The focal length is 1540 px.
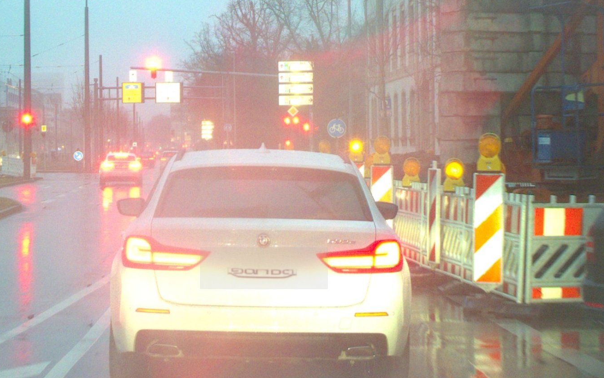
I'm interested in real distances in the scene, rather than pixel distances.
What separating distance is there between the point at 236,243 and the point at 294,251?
31 cm

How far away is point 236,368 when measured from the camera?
8.25 m

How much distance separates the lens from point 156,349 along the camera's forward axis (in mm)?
8278

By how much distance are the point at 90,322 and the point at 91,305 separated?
9 centimetres

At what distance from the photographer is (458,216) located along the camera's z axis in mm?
17149

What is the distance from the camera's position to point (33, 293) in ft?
27.0

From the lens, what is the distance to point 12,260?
27.6 feet

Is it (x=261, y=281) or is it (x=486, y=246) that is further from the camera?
(x=486, y=246)

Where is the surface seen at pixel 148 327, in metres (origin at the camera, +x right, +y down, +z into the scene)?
(-0.82, 0.73, 8.25)

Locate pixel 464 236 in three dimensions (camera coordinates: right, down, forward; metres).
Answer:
(1.52, 0.44, 14.51)

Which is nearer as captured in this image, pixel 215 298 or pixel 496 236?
pixel 215 298

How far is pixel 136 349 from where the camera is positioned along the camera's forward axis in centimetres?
825

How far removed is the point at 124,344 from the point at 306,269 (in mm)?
1052

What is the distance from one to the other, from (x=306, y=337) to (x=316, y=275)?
1.10ft

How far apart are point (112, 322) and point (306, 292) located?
1046 mm

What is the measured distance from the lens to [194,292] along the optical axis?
8.25 m

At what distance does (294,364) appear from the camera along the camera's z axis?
325 inches

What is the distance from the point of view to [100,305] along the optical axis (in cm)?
828

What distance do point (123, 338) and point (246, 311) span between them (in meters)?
0.68

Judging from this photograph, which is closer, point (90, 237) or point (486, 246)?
point (90, 237)

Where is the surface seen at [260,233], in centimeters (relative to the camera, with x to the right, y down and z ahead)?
(-22, 24, 831)
